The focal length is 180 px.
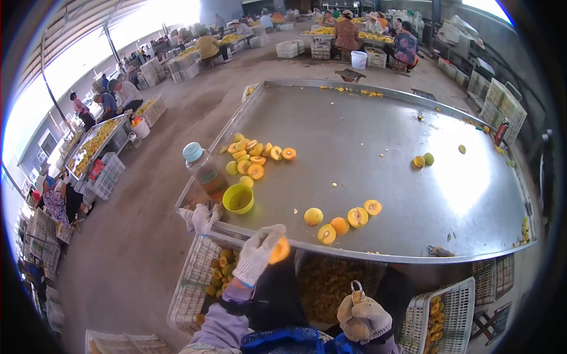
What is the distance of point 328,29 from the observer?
270.7 cm

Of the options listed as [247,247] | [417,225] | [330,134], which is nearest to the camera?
[247,247]

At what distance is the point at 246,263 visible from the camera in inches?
13.00

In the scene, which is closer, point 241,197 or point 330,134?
point 241,197

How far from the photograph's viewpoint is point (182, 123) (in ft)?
6.517

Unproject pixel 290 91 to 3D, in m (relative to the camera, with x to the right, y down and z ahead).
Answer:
(0.083, -0.576, 1.152)

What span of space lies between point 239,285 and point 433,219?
0.713m

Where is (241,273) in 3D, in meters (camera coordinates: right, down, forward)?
(-0.072, 0.195, 0.320)

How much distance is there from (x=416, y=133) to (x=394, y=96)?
0.409 m

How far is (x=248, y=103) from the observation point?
3.489 ft

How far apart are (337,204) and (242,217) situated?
0.354 m

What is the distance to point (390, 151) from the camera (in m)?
0.724

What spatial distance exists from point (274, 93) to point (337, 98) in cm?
42.8

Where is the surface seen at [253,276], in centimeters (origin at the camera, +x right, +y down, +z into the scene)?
(-4.9, 20.5, 32.4)

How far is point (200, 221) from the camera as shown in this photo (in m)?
0.564

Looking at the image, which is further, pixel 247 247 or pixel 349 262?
pixel 349 262

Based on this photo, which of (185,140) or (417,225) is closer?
(417,225)

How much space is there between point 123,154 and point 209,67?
2588 millimetres

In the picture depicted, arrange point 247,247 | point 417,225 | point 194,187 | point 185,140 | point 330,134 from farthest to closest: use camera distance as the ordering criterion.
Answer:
point 185,140 > point 330,134 > point 194,187 > point 417,225 > point 247,247

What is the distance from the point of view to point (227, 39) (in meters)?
3.289

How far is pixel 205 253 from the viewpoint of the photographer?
0.801 m

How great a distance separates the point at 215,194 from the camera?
0.706 meters

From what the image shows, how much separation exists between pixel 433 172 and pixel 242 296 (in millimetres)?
898
